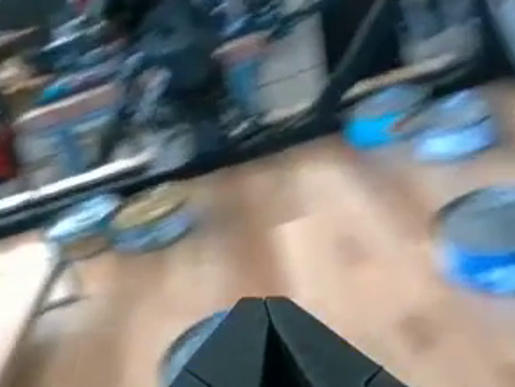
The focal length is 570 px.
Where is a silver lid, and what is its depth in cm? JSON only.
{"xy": [505, 220], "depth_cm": 36.6}
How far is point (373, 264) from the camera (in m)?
0.43
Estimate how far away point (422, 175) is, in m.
0.53
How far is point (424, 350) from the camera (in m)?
0.33
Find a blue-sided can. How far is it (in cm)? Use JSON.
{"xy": [457, 133], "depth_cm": 52.6}
